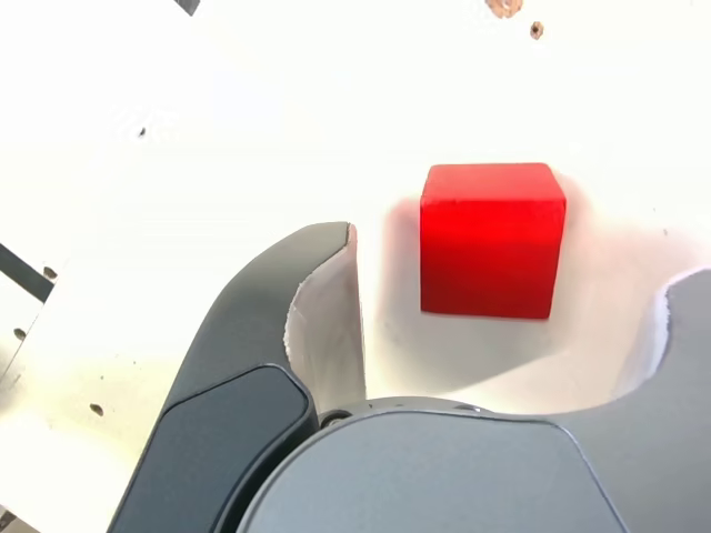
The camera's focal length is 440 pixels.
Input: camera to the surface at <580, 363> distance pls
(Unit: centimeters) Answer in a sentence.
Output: The distance from the camera to the surface at <580, 363> is 17.9 cm.
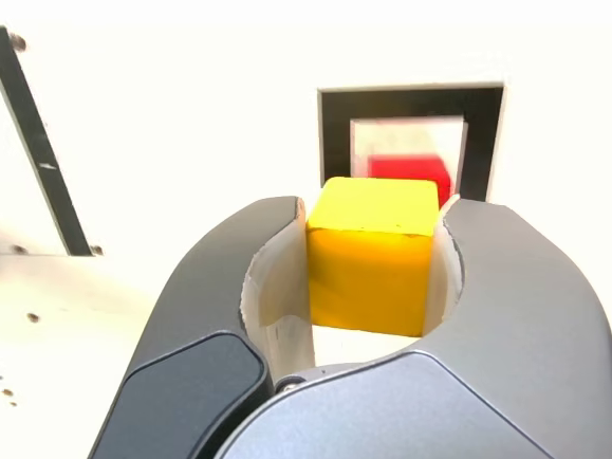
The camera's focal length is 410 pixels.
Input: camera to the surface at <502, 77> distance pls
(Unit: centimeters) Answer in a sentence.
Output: The distance from the camera to the surface at <502, 77> is 21.1 cm.
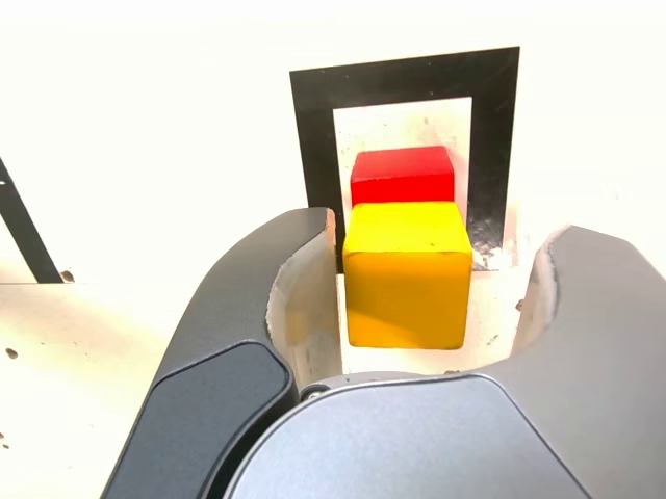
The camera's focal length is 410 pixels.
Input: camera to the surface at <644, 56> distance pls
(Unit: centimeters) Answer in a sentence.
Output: The distance from the camera to the surface at <644, 56> is 15.9 cm.
